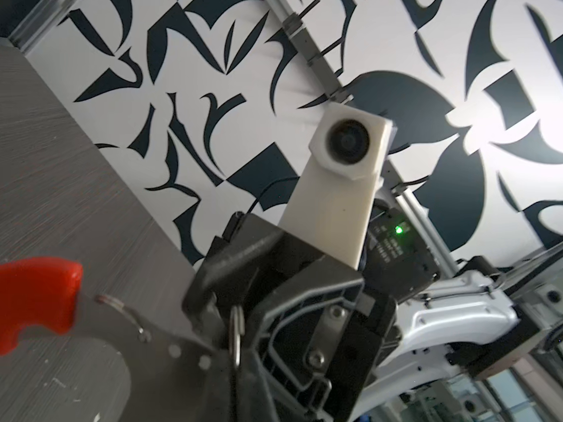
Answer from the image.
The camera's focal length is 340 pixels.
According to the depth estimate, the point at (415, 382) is 46.3 centimeters from the camera.
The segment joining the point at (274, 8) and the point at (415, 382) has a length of 59.9 centimeters.
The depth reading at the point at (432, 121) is 70.8 centimeters.
